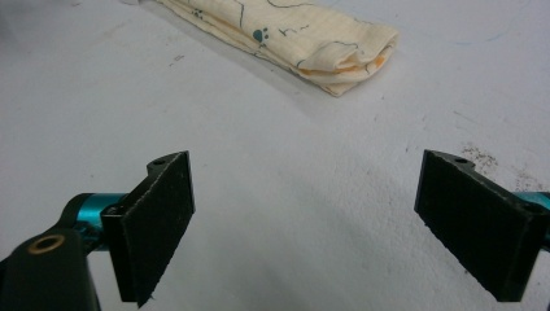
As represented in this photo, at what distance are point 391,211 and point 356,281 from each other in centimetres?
3.9

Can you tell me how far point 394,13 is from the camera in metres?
0.236

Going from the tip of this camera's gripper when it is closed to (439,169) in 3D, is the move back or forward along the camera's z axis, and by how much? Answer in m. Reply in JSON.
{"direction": "back", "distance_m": 0.024}

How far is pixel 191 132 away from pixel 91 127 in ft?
0.254

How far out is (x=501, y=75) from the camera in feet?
0.600

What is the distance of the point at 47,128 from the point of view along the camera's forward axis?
0.204 meters

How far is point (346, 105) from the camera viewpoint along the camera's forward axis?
18.3 cm

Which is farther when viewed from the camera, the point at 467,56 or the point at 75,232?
the point at 467,56

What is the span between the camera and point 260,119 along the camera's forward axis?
0.605 ft

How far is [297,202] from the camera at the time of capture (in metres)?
0.148

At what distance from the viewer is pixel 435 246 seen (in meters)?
0.128

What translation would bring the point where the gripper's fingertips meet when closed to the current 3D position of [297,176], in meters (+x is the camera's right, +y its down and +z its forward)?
(0.004, 0.006, 0.044)

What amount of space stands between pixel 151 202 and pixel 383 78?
174mm

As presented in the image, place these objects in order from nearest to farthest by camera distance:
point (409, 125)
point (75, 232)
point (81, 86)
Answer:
point (75, 232)
point (409, 125)
point (81, 86)

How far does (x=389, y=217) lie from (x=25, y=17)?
421 mm

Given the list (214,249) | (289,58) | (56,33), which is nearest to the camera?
(214,249)

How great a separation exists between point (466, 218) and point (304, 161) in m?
0.093

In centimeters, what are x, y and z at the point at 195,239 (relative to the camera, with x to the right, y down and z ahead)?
(-4.0, 4.3, 14.3)

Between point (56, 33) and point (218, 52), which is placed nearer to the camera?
point (218, 52)

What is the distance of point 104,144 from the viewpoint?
188mm

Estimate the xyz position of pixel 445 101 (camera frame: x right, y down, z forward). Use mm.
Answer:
(107, -33, 176)

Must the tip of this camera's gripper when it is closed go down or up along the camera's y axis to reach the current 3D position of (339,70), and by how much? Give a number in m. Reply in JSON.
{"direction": "up", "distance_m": 0.059}

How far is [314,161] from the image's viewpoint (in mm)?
161

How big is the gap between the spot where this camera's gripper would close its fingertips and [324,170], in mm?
49

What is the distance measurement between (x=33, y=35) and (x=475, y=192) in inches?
15.42

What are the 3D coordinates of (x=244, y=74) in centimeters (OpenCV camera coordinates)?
(-2.3, -6.1, 21.2)

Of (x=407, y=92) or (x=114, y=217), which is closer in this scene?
(x=114, y=217)
